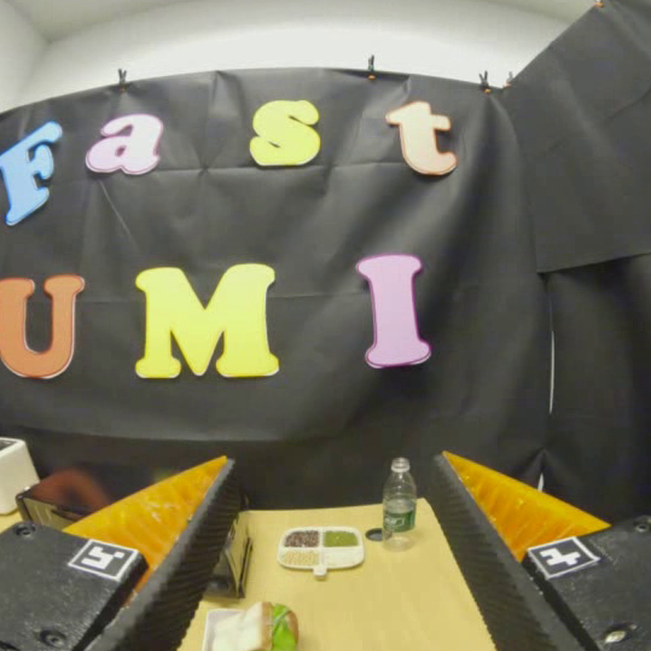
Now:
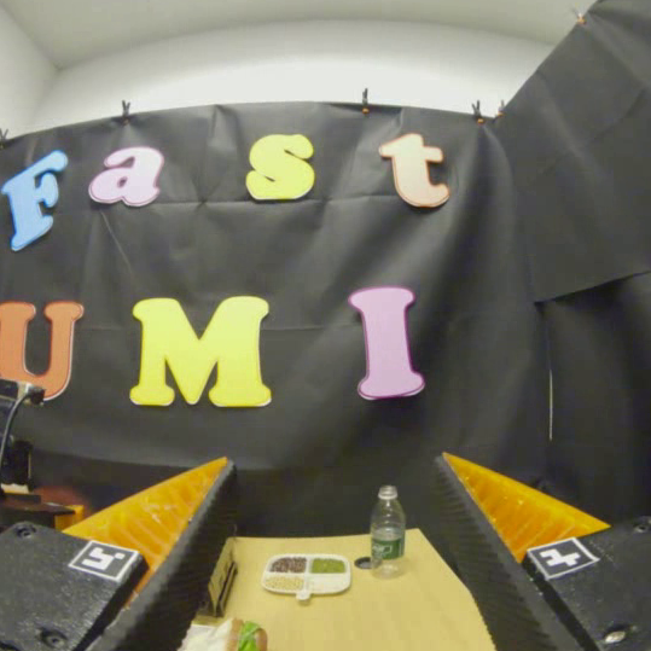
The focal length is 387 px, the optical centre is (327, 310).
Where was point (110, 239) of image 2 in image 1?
[109, 209]
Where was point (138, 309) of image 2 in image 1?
[141, 280]
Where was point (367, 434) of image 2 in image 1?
[375, 402]
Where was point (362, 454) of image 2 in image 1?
[371, 423]
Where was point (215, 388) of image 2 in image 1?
[222, 358]
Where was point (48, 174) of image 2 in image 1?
[43, 146]
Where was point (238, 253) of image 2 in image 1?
[243, 220]
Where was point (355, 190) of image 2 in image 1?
[362, 156]
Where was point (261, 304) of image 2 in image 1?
[267, 272]
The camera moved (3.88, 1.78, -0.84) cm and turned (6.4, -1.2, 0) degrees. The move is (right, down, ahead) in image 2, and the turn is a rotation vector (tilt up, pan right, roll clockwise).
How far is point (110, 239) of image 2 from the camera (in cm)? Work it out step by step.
Match in image 1: (109, 209)
Lens distortion: too large to triangulate
Depth ≈ 94.6 cm
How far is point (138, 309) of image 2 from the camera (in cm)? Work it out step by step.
Match in image 1: (141, 280)
Lens distortion: too large to triangulate
Depth ≈ 91.6 cm
